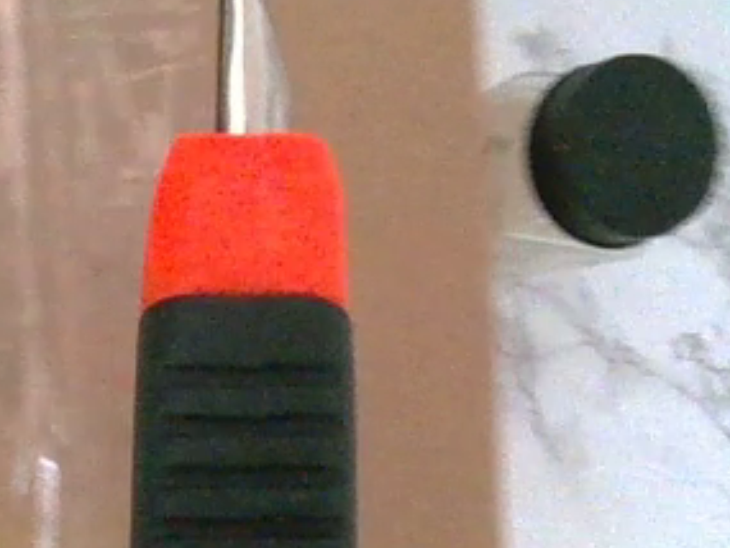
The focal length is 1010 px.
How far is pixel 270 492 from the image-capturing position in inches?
2.30

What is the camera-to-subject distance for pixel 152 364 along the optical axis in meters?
0.061

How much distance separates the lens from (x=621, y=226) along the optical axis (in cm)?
23.6

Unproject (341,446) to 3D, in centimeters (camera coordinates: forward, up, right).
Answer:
(6.0, -1.0, -0.1)

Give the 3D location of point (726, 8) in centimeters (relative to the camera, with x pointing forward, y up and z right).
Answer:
(38.1, 9.2, 12.5)

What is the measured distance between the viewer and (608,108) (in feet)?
0.774

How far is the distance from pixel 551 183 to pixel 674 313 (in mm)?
147

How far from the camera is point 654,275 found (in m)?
0.363

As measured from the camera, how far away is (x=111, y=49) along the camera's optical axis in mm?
131

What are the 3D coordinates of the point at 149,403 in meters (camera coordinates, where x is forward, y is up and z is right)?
(0.060, -0.008, -0.013)

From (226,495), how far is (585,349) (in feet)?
0.999

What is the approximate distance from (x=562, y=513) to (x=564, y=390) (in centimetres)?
4.1

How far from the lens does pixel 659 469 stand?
0.358m

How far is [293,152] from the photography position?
0.066 m

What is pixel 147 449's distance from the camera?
60mm

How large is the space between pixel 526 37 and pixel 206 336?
30.9 centimetres
